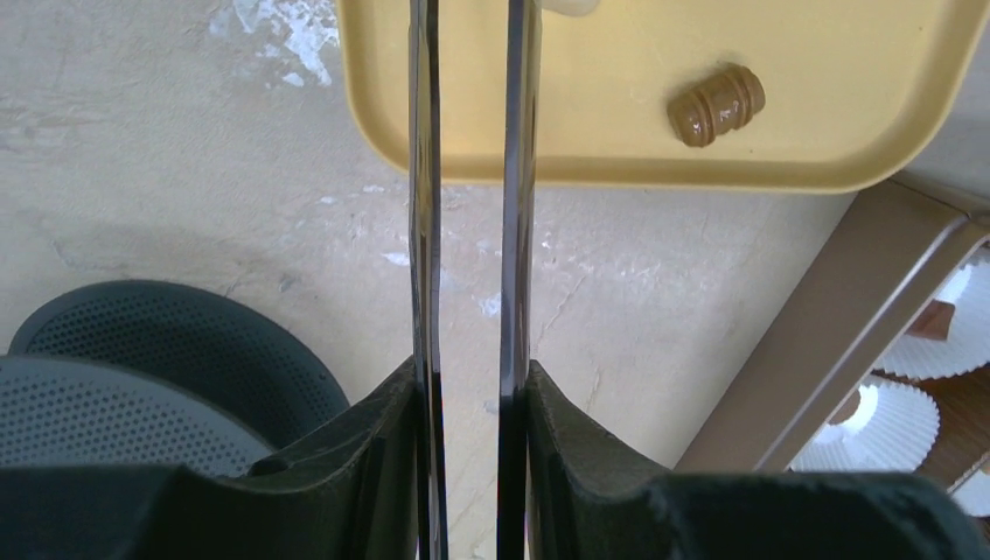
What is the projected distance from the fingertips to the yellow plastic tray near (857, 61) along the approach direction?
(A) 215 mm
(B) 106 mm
B
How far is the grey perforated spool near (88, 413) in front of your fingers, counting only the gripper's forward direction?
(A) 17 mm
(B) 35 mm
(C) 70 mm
A
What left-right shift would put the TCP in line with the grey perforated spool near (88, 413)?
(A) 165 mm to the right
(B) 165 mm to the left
B
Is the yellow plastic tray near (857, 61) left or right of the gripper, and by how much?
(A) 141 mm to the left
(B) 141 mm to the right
B
